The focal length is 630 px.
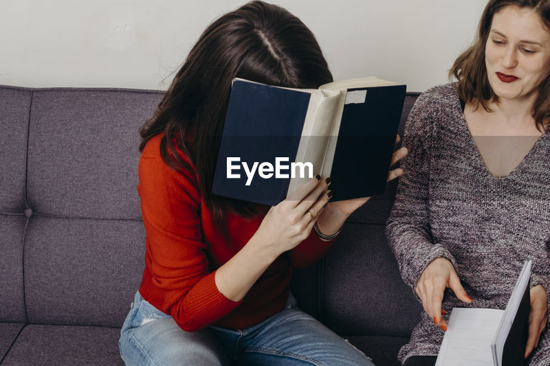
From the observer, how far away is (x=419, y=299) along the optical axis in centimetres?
126

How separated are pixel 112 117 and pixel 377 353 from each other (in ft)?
2.56

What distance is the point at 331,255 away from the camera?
1.40 m

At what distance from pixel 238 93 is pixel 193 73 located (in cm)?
17

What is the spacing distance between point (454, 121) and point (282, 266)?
0.47 m

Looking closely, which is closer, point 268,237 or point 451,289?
point 268,237

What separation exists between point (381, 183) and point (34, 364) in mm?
773

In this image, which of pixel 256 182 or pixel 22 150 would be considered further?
pixel 22 150

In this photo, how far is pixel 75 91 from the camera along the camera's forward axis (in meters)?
1.49

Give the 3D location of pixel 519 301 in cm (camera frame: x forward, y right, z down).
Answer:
(94, 37, 18)

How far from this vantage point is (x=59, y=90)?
149 cm

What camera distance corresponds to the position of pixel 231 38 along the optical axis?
1.03m

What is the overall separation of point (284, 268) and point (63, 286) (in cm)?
51

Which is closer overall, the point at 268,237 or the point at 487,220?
the point at 268,237

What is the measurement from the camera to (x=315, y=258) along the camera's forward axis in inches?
50.8

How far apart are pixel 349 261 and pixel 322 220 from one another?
22cm

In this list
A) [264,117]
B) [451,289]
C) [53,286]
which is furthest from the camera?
[53,286]

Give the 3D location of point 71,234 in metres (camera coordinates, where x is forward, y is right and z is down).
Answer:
(1.45, -0.45, 0.11)

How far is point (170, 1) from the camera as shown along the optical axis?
5.27 ft

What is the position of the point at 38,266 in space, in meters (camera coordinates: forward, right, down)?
(1.46, -0.52, 0.18)

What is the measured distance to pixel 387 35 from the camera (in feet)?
5.16

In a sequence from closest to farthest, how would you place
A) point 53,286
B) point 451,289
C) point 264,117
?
point 264,117
point 451,289
point 53,286

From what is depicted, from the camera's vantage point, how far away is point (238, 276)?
3.49 feet
